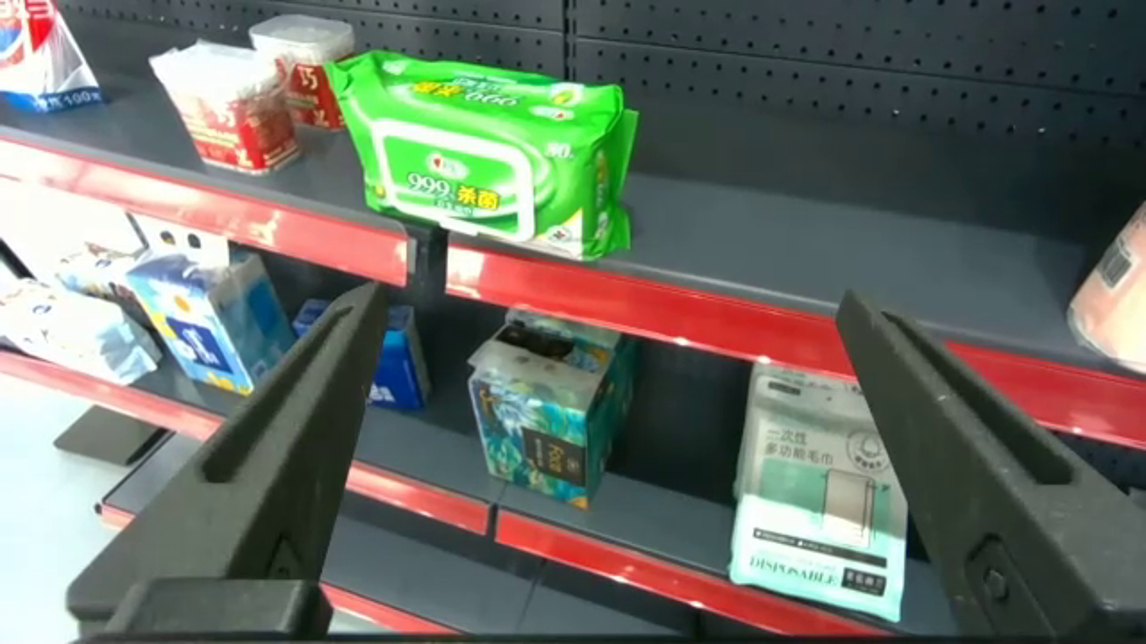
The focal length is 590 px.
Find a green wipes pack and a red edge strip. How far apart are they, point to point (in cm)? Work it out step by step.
Green wipes pack: pixel (495, 145), depth ≈ 35.7 cm
Red edge strip: pixel (380, 614), depth ≈ 96.9 cm
Offset across the image ≈ 63.5 cm
Depth offset = 96.9 - 35.7 = 61.2 cm
Distance = √(offset across the image² + depth offset²) = √(63.5² + 61.2²) = 88.2 cm
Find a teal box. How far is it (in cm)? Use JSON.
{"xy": [212, 306], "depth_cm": 72.2}
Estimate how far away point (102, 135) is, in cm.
54.9
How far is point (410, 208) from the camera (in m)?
0.42
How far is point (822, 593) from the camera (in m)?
0.61
